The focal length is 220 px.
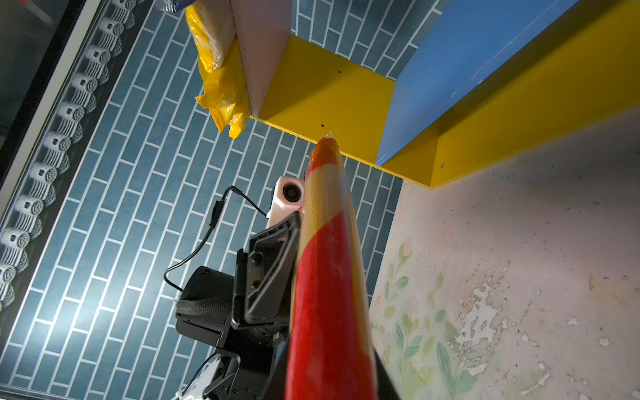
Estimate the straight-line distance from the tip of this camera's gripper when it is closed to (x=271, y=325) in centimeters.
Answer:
11.5

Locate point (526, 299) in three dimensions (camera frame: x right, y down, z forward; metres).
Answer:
(0.228, 0.096, 0.257)

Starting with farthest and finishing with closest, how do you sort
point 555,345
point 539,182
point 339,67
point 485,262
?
point 339,67
point 485,262
point 539,182
point 555,345

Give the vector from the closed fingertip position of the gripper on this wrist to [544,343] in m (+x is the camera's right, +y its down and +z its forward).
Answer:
(0.223, 0.077, 0.134)

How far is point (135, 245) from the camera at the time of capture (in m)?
0.58

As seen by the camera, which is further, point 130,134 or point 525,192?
point 130,134

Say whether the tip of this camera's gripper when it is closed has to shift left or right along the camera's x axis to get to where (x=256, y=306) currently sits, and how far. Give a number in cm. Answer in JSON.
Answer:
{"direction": "left", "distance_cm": 4.4}

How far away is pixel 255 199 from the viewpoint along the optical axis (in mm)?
640

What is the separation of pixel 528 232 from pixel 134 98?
2.882 feet

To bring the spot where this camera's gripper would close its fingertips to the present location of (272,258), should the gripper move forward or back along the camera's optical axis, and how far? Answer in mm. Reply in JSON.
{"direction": "forward", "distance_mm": 69}

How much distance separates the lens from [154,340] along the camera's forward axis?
0.58 metres

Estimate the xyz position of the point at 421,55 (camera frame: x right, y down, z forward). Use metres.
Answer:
(0.171, -0.255, 0.400)

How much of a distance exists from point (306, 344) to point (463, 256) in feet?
1.25

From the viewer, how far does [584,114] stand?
0.25 meters

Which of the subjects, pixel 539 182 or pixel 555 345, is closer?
pixel 555 345

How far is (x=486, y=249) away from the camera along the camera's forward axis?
32.8cm

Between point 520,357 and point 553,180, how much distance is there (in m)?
0.19

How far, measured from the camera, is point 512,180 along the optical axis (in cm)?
31.9

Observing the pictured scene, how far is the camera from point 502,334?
27.0 centimetres

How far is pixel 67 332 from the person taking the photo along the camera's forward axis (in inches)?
21.70

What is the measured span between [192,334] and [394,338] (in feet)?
1.28

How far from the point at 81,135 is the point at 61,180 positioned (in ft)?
0.37

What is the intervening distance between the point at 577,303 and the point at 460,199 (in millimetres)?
217

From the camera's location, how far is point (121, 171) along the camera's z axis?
0.58 meters

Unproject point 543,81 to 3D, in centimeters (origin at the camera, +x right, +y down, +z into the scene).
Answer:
(29.6, -16.3, 30.7)

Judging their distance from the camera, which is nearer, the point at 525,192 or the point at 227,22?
the point at 227,22

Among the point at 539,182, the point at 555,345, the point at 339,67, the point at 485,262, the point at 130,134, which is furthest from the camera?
the point at 130,134
